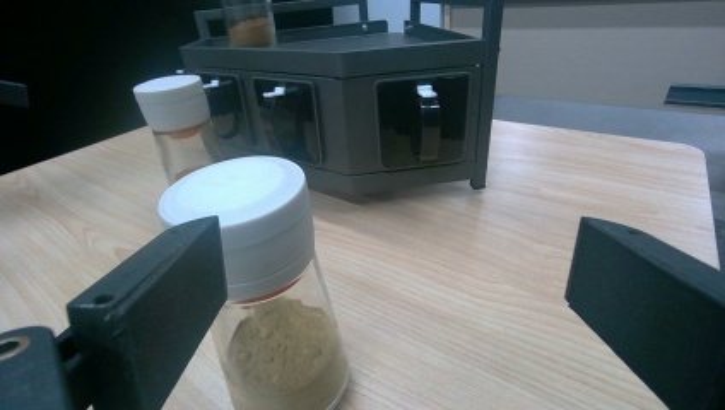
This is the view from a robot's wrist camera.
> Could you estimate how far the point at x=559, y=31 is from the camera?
136.7 cm
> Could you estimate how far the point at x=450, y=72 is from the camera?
32.0 cm
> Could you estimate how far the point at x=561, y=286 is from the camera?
26.9 cm
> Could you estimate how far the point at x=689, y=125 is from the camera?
112.4 cm
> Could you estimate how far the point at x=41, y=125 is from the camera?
76.0 cm
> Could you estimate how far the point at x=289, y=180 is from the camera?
15.0 cm
